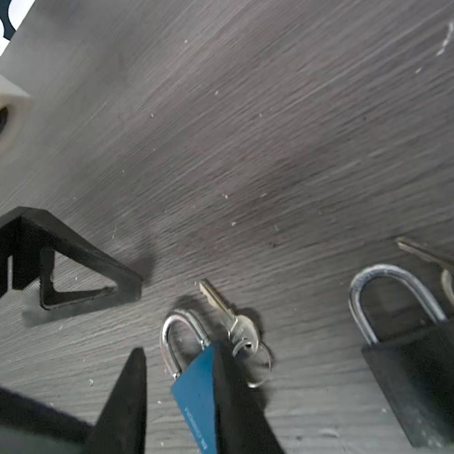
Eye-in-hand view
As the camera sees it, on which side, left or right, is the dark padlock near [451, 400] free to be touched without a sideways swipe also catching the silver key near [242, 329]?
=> Right.
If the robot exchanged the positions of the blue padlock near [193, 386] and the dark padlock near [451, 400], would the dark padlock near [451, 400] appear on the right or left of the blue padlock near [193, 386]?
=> Left.
